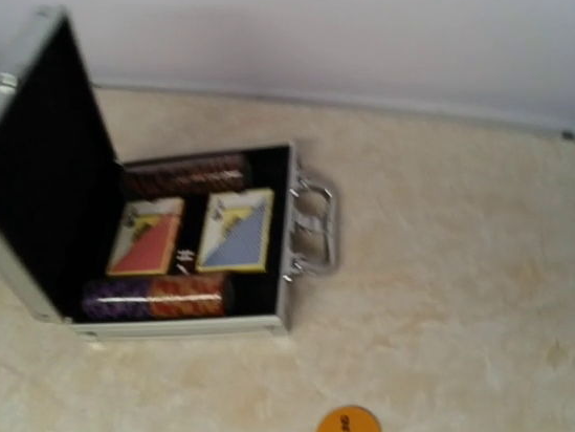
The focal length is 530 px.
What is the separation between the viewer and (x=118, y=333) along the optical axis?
473 mm

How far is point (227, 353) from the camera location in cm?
45.3

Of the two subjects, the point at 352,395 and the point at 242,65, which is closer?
the point at 352,395

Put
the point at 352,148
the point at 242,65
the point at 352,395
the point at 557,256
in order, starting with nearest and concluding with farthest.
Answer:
the point at 352,395, the point at 557,256, the point at 352,148, the point at 242,65

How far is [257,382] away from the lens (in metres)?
0.43

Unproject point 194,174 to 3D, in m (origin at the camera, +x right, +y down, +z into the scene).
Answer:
(-0.095, -0.042, 0.540)

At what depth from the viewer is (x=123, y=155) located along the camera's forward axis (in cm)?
65.2

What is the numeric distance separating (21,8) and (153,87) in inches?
9.65

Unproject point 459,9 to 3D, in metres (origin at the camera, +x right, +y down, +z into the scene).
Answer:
(0.164, -0.197, 0.480)

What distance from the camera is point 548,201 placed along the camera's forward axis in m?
0.47

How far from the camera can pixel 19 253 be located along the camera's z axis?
1.263 feet

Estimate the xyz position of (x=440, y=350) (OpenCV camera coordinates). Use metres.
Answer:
(0.122, 0.107, 0.410)

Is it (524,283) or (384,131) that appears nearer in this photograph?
(524,283)

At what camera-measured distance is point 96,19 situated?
0.68 m

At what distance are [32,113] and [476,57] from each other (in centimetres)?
41.8

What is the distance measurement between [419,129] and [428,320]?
0.735ft

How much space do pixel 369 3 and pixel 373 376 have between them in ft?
1.17

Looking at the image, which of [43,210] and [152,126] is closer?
[43,210]

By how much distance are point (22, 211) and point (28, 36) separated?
5.72 inches

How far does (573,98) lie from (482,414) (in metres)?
0.33

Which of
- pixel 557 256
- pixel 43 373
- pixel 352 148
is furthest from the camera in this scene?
pixel 352 148

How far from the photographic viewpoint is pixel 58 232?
17.67 inches

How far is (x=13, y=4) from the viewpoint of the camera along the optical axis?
2.371ft
